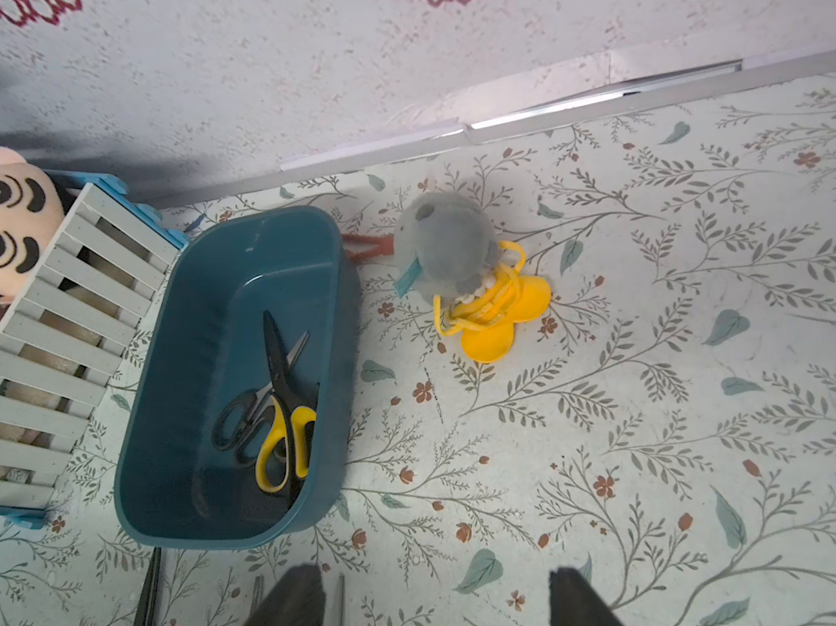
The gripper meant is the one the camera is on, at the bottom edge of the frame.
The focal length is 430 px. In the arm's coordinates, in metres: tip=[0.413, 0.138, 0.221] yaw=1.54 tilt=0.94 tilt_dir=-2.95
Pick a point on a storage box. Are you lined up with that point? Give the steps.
Storage box: pixel (166, 371)
Spot straight below the gripper: (526, 580)
Gap right in the image ~ -0.275 m
Gap up in the image ~ 0.142 m
Image right, in the arm's axes = (cos(yaw), sin(yaw)) = (cos(1.54), sin(1.54)) = (0.031, 1.000)
Image up, in the arm's axes = (-sin(yaw), cos(yaw)) = (-1.000, 0.031)
Move = gap right * image right + gap up * image up = -0.275 * (0.031, 1.000) + 0.142 * (-1.000, 0.031) = (-0.151, -0.271) m
New position = tip + move = (0.413, 0.138) + (-0.151, -0.271) = (0.262, -0.133) m
Length of the move = sqrt((-0.151)**2 + (-0.271)**2) = 0.310 m
Lined up (within 0.02 m)? 0.310 >= 0.02, so no
